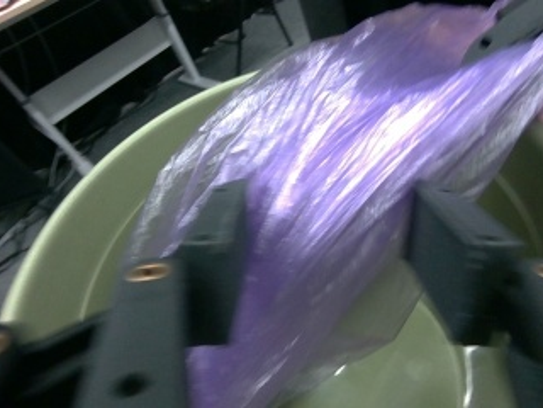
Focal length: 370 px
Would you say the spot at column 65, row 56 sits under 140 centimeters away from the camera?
no
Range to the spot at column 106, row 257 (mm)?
192 millimeters
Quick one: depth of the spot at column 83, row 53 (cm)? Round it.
183 centimeters
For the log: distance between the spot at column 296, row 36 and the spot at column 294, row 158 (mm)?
2162 millimeters
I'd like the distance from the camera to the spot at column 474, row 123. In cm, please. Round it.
10 centimeters
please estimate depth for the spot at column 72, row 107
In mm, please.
1716 millimeters
